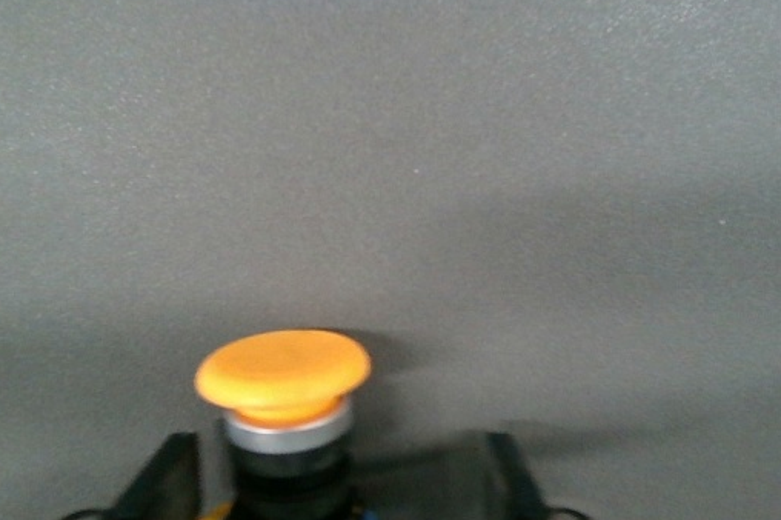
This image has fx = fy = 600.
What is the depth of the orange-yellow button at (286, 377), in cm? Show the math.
Physical size ≈ 3.8 cm
Edges: (202, 395), (369, 361)
Size in pixels = √((369 − 202)² + (395 − 361)²) = 170 px
Depth = focal length × physical size ÷ size in pixels = 600 × 3.8 ÷ 170 = 13.4 cm
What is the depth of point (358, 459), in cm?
15.9
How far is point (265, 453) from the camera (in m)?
0.130
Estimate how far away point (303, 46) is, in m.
0.146
